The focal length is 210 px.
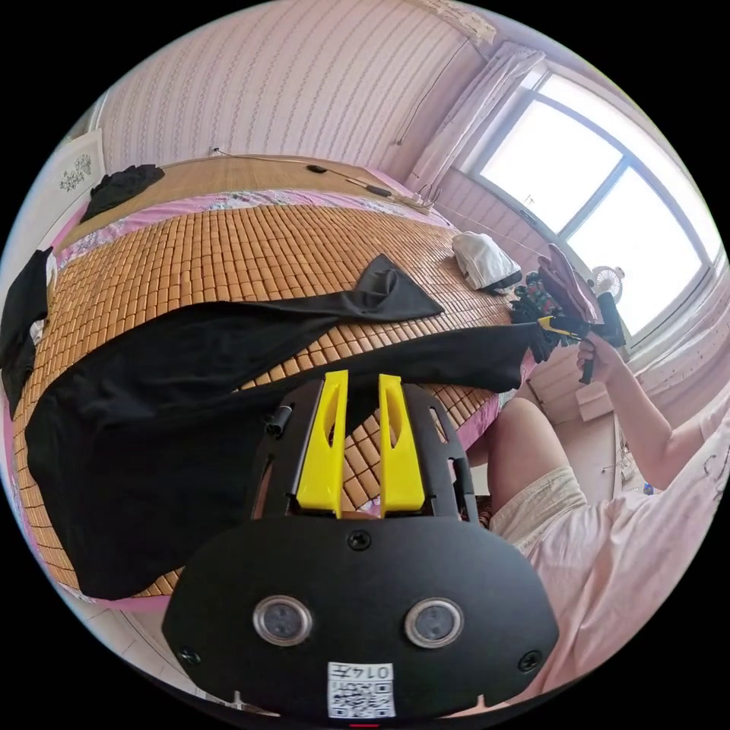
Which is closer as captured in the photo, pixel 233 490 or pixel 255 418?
pixel 233 490

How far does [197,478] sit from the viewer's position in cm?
19.8

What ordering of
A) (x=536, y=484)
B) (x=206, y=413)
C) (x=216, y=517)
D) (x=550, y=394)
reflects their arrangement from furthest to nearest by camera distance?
(x=550, y=394)
(x=536, y=484)
(x=206, y=413)
(x=216, y=517)

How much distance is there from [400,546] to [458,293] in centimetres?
77.2

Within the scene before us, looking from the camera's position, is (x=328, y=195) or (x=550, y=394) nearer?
(x=328, y=195)

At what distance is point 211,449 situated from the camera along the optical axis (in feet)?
0.73

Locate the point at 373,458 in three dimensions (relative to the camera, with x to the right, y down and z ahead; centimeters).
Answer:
(0.9, 12.8, 30.5)

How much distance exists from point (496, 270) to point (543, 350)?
1.258ft

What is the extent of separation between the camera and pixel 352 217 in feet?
2.23

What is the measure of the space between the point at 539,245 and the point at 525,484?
1.83 m

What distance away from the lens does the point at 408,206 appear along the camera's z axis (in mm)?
1041

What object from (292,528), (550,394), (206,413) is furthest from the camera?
(550,394)

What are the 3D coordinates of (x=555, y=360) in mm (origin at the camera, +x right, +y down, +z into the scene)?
(1642, -106, 1444)

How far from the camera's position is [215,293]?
0.33 meters

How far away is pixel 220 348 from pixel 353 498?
29.8 cm

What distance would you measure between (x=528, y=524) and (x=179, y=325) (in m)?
0.68

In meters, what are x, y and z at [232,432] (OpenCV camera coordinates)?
(-0.179, 0.079, 0.244)

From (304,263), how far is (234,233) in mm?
228

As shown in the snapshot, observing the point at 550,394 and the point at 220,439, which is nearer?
the point at 220,439

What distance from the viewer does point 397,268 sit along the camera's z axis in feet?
1.94

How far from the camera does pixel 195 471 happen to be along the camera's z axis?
201mm

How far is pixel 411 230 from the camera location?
2.694ft

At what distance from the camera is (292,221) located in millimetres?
535
